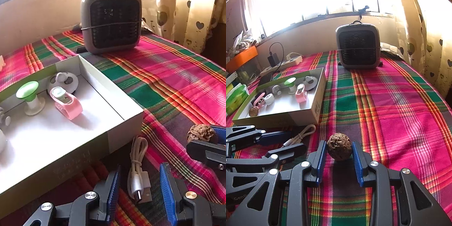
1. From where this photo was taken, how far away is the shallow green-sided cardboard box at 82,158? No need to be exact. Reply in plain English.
It's 4 in away.
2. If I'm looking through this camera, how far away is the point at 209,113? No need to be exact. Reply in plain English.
Around 7 in.
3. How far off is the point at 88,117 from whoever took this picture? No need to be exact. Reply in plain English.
Its depth is about 7 in.
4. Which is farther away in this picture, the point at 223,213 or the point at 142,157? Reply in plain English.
The point at 142,157, I'd say.
